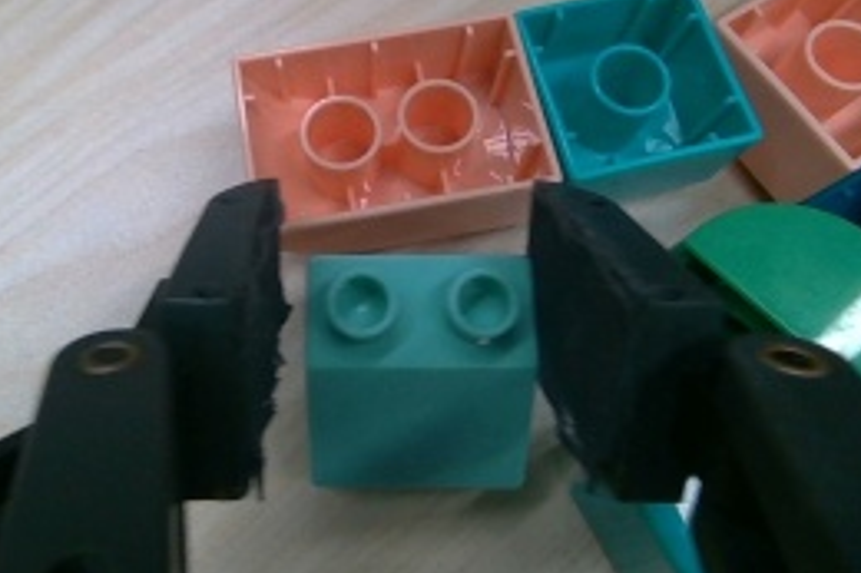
Q1. In the picture, would the green block at 819,286 be moved right or left to get to the teal two-stud brick at 418,319?
A1. left

Q2. Is the teal two-stud brick at 418,319 too wide relative to a 0.04 metres gripper opening?
A2. no

